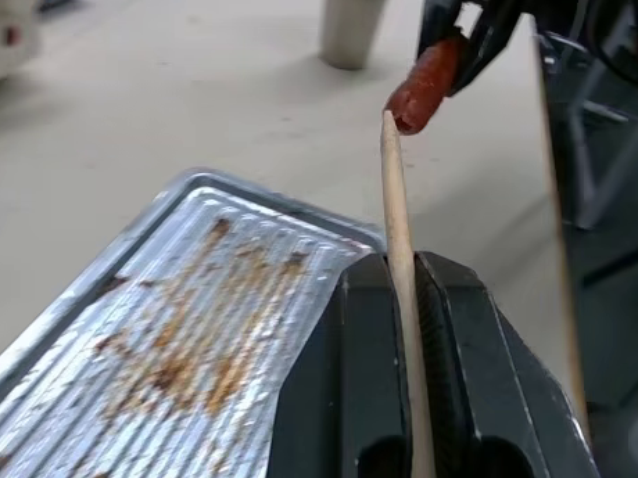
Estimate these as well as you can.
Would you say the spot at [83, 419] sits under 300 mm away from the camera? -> yes
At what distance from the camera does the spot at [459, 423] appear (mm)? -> 60
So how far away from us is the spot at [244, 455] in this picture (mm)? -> 216
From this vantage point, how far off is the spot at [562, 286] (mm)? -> 329
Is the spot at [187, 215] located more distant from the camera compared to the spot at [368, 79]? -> no
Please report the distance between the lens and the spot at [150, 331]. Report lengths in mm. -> 253
